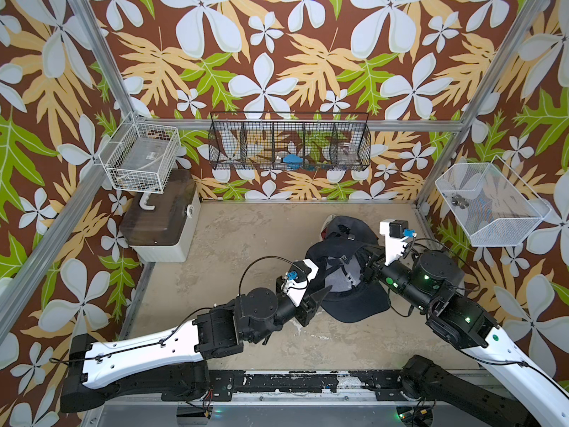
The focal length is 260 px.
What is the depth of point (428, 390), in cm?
63.9
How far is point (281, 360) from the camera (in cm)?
81.0
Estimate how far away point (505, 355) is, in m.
0.43
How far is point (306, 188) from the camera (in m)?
1.22
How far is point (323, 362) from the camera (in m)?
0.80
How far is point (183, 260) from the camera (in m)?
1.00
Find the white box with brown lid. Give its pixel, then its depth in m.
(157, 227), 0.936 m
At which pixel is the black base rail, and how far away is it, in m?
(386, 384), 0.759 m
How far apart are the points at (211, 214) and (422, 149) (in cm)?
93.5
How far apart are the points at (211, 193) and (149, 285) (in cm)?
49.1
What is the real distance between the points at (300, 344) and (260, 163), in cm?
71.5
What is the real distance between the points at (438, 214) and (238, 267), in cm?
88.3
